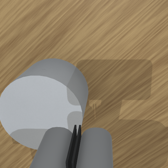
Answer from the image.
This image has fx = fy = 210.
Question: Please tell me the depth of pixel (151, 45) as seen from the camera. Give it in cm.
Answer: 14.8 cm from the camera.

Question: Please tell me the depth of the cylinder seen at (43, 101) as seen from the camera. Give it in cm.
Answer: 12.9 cm from the camera.

Question: Please tell me the depth of pixel (25, 130) as seen from the camera. Give it in cm.
Answer: 13.7 cm from the camera.

Question: Please tell me the depth of pixel (126, 19) as seen from the camera. Give it in cm.
Answer: 14.4 cm from the camera.

Question: Please tell me the depth of pixel (89, 111) as seen from the camera. Give it in cm.
Answer: 17.2 cm from the camera.

